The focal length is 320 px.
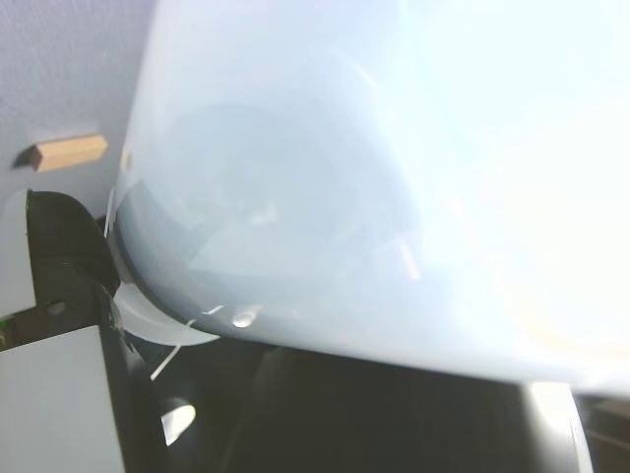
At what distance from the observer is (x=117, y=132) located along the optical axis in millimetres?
328

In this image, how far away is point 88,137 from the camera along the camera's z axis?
0.31m
